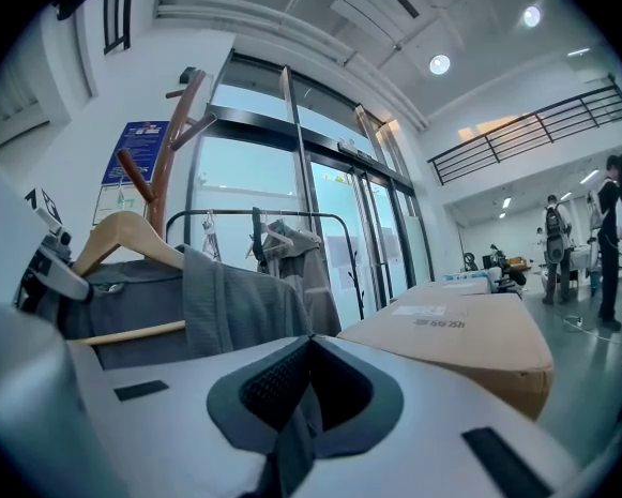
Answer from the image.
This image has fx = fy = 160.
Query: Is the point at <448, 164> less than 1.3 m from the camera? (yes/no)
Result: no
Query: When you look at this picture and think about how far things are from the camera, which would you say is nearer, the point at <238, 236> or the point at <403, 312>?
Result: The point at <403, 312> is nearer the lens.
Query: Tell me which of the point at <351, 300> and the point at <302, 112> sits nearer to the lens.
Result: The nearer one is the point at <351, 300>.
Query: If you measured from the camera, how much farther would the point at <437, 144> be than the point at <306, 136>? Roughly is fine.
Result: Close to 1.6 m.
